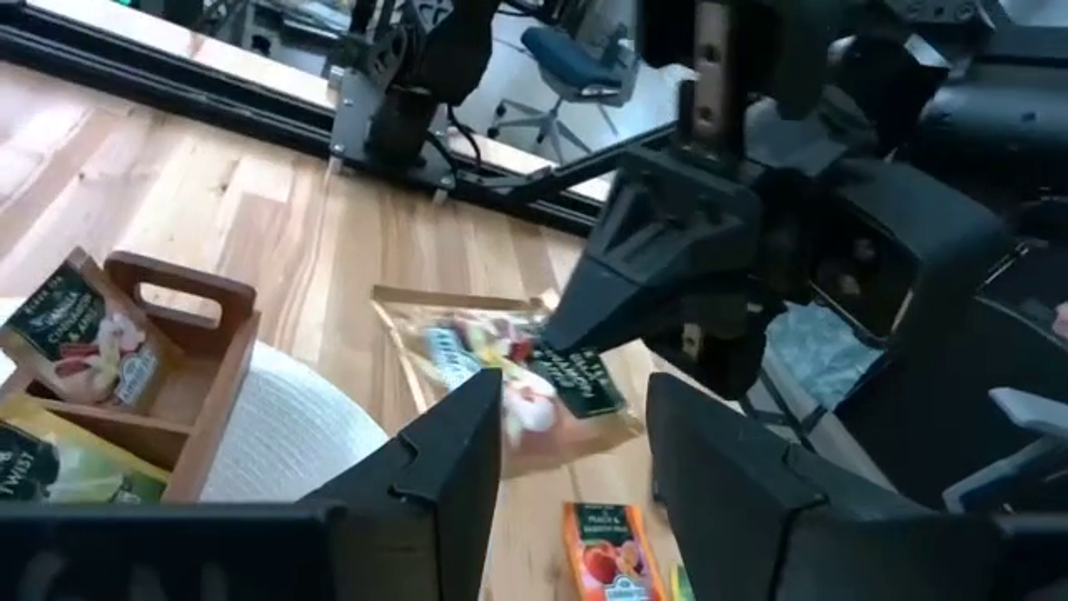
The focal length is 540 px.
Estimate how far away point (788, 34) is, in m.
0.15
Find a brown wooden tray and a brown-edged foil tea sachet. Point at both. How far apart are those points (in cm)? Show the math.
Brown wooden tray: pixel (172, 436), depth ≈ 23.6 cm
Brown-edged foil tea sachet: pixel (79, 336), depth ≈ 24.2 cm
Offset across the image ≈ 6.4 cm
Depth offset = 24.2 - 23.6 = 0.6 cm
Distance = √(offset across the image² + depth offset²) = √(6.4² + 0.6²) = 6.4 cm
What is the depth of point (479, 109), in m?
3.19
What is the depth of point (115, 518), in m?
0.03
